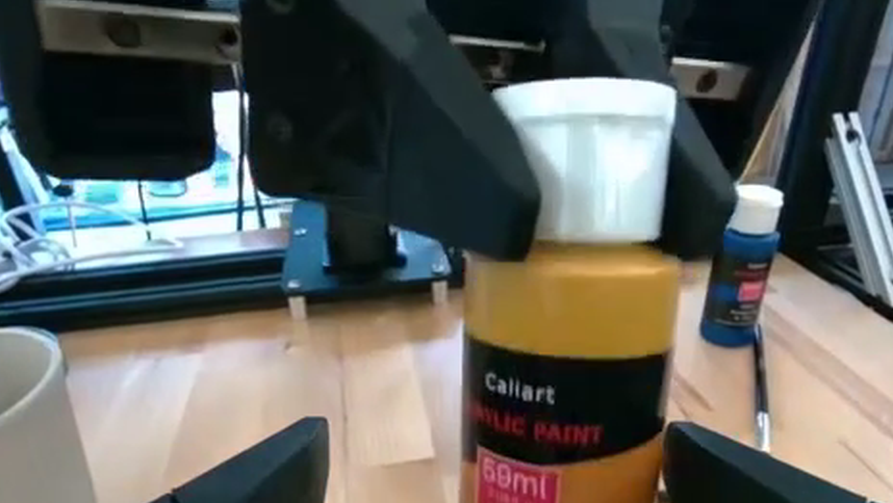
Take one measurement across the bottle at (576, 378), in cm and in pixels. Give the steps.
Physical size ≈ 3.2 cm
Opposite edges: (464, 376), (666, 381)
Size in pixels = √((666 - 464)² + (381 - 376)²) = 202 px
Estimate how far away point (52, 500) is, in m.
0.217
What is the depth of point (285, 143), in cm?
14.0
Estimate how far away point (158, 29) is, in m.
0.128
